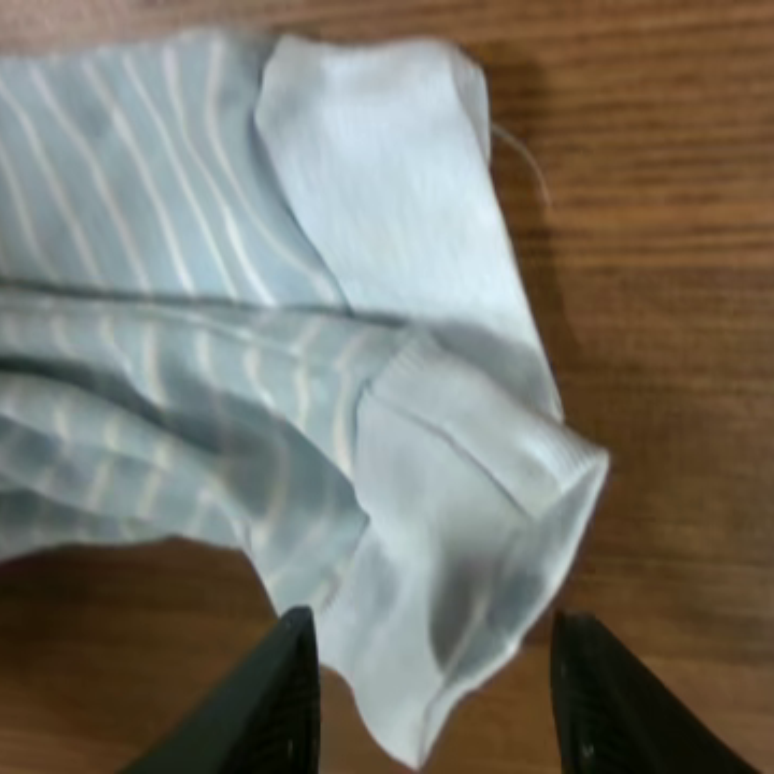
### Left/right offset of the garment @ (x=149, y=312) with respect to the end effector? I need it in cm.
Taken left-right from the claw, the garment @ (x=149, y=312) is located 5.5 cm to the left.

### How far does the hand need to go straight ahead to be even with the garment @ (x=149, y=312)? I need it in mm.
Looking down the gripper's axis, the fingertips are behind the garment @ (x=149, y=312) by 48 mm.

